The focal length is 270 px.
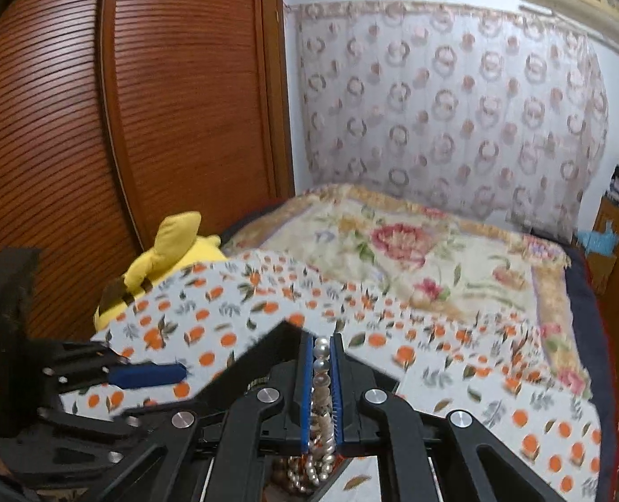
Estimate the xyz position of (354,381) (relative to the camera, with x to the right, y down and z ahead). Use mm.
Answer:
(15, 44, 84)

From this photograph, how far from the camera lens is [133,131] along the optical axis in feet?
2.142

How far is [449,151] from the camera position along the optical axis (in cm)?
163.7

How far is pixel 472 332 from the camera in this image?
1.881 feet

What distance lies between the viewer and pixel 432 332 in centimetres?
59.6

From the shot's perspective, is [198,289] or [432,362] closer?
[432,362]

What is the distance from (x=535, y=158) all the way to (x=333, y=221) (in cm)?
149.1

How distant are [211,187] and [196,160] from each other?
0.136 metres

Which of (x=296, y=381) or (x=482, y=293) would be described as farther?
(x=482, y=293)

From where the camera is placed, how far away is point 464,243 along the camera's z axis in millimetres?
994

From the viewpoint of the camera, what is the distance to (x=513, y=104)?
47.95 inches

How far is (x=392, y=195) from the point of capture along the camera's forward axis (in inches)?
79.74

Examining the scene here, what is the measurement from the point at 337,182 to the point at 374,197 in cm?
94.5

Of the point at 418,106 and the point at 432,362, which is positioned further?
the point at 418,106

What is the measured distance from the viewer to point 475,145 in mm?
1512

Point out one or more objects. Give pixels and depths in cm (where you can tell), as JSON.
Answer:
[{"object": "box", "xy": [273, 344], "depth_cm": 26.0}, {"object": "wooden wardrobe", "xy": [166, 130], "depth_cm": 76.1}, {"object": "pearl necklace", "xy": [321, 375]}]

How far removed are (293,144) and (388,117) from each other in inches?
31.53

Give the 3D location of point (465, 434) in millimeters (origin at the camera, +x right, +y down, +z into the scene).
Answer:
(42, 49, 52)
